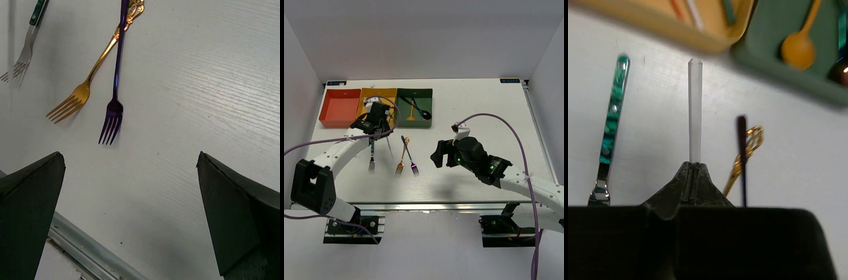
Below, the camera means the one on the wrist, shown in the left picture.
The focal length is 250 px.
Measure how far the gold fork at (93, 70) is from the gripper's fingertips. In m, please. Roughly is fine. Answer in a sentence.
Distance from the claw tips to the gold fork at (93, 70) is estimated at 0.22 metres.
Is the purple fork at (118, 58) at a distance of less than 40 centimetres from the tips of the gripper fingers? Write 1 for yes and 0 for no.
1
